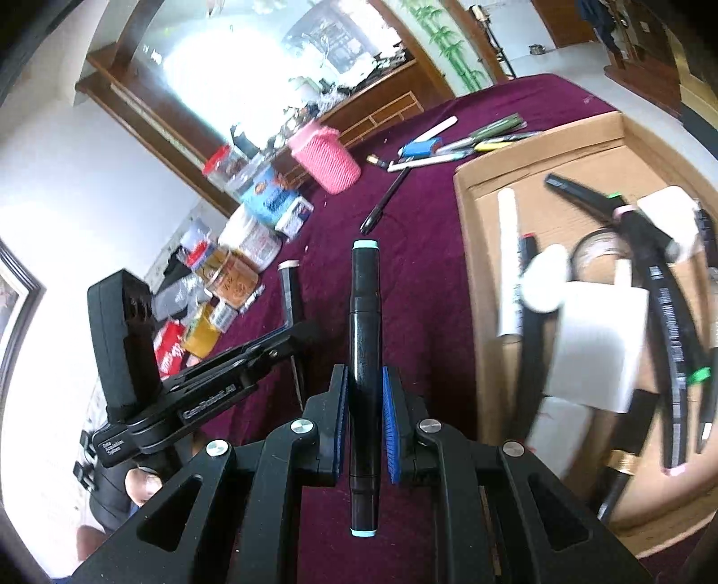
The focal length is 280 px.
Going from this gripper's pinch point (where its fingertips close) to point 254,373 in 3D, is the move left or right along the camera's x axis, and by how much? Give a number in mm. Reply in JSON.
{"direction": "left", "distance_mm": 62}

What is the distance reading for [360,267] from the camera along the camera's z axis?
0.133 meters

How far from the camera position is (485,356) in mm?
134

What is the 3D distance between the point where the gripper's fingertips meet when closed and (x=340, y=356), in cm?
12.6

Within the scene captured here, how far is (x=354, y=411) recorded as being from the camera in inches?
4.31

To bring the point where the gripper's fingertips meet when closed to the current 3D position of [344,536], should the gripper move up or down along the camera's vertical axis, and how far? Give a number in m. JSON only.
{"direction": "down", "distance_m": 0.129}

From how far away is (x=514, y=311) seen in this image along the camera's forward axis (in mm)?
152

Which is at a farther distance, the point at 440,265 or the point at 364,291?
the point at 440,265

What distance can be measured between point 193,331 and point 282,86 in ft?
4.253

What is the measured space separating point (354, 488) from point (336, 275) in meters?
0.262

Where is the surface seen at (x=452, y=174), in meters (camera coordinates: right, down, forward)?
(0.114, -0.160, 0.305)

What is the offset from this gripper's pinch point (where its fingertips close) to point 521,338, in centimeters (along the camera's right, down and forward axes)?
(9.2, -1.6, 1.1)

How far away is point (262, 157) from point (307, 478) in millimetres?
566

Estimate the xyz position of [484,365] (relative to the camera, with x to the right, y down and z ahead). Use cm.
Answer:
(6.4, 3.2, 13.0)

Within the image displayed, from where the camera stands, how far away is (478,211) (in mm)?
236

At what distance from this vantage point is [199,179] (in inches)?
56.42

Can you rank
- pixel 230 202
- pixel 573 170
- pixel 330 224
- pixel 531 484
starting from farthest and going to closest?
pixel 230 202, pixel 330 224, pixel 573 170, pixel 531 484

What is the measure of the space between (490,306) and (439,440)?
119 millimetres

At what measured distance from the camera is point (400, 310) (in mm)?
239

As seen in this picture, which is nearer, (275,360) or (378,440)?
(378,440)

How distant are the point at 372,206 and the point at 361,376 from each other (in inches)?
12.46

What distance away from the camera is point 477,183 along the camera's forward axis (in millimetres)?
233

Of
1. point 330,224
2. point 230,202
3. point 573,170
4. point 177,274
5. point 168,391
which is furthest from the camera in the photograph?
point 230,202

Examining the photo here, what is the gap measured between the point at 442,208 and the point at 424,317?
136mm

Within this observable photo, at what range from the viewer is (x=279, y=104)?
3.666ft

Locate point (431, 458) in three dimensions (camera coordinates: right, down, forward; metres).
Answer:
(0.020, 0.044, 0.068)

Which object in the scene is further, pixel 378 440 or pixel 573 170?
pixel 573 170
